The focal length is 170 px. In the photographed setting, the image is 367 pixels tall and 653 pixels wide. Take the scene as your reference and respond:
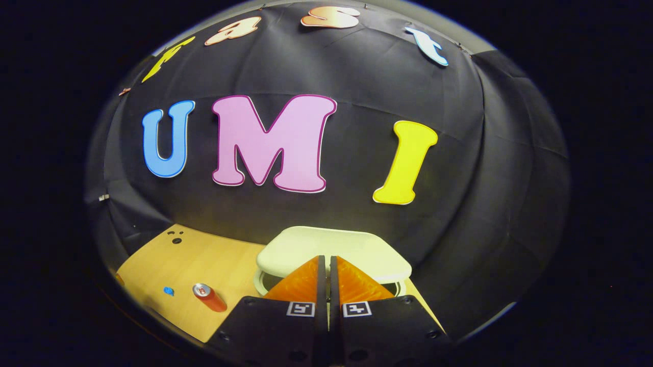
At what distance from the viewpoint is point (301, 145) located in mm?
409

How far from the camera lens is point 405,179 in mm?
463

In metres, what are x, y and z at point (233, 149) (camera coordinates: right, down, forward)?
(-0.260, -0.125, 0.400)

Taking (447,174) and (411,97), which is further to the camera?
(447,174)

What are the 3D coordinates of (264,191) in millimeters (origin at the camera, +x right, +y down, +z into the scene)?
(-184, 9, 467)

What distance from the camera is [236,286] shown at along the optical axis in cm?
37.4

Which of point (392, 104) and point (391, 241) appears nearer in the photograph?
point (392, 104)

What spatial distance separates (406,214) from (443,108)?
435mm

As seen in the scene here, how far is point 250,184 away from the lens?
1.491 ft

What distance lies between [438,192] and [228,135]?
0.706 metres

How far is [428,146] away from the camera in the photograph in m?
0.413

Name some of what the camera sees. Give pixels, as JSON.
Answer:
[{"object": "lid", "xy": [331, 252]}]

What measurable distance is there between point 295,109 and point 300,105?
0.019 meters

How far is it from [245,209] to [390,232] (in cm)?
51.9

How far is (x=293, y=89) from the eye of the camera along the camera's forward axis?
0.345m

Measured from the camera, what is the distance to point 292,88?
13.52 inches

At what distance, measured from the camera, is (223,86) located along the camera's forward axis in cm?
31.0

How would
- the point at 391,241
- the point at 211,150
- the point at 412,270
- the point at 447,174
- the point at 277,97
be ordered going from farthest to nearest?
the point at 412,270 > the point at 391,241 > the point at 447,174 > the point at 211,150 > the point at 277,97
